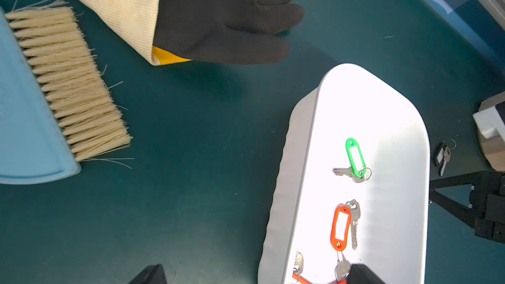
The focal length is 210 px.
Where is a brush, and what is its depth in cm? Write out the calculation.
Position in the image: (66, 82)
Edges: (42, 1), (42, 182)
Apparent size = 182 - 1 = 181 px
Actual size ≈ 12.4 cm
Depth = focal length × actual size / apparent size = 210 × 12.4 / 181 = 14.4 cm
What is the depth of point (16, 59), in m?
0.144
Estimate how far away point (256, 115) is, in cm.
22.1
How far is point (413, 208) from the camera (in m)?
0.224
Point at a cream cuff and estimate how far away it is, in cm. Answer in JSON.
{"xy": [113, 3], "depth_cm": 15.7}
